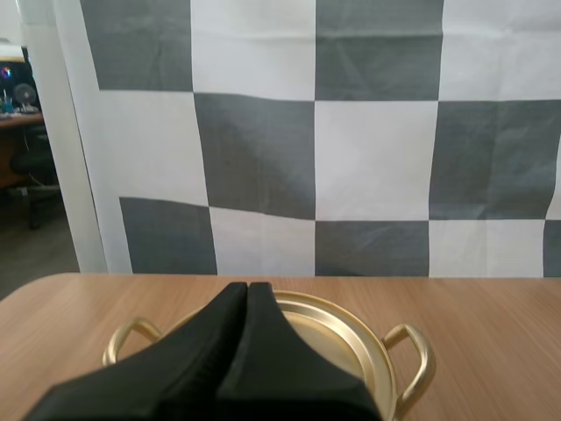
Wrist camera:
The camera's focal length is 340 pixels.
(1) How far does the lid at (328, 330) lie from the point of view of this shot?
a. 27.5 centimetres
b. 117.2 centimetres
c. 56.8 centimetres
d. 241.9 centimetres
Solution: a.
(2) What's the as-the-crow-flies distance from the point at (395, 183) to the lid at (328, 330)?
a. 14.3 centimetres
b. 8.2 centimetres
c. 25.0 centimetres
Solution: c.
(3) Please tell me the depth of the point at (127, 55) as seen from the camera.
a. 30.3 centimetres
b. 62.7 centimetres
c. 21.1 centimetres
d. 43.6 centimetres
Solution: d.
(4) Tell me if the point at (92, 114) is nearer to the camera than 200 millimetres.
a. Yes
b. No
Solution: b.
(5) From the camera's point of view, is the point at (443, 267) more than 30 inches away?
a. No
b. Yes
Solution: a.
